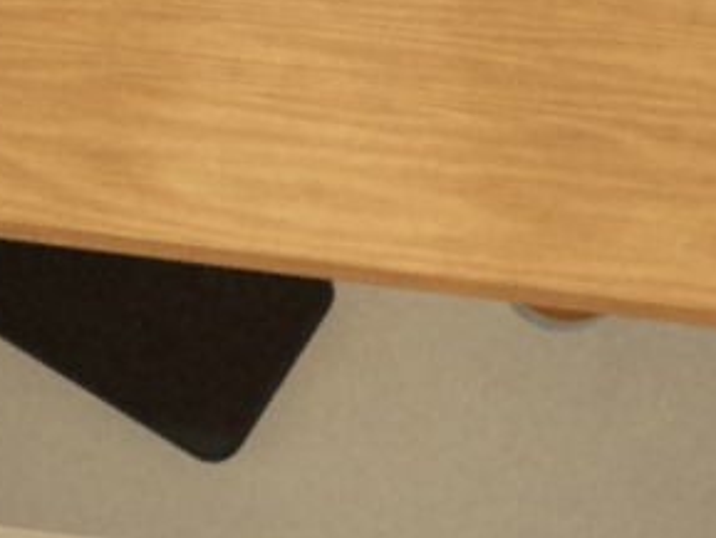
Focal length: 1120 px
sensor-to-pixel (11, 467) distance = 0.382 m
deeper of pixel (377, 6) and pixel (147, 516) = pixel (147, 516)
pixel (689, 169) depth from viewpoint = 0.245 m
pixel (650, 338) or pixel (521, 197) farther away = pixel (650, 338)
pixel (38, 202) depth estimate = 0.247 m
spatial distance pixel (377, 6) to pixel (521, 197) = 0.057 m
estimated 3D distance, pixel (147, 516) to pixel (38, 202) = 0.161 m
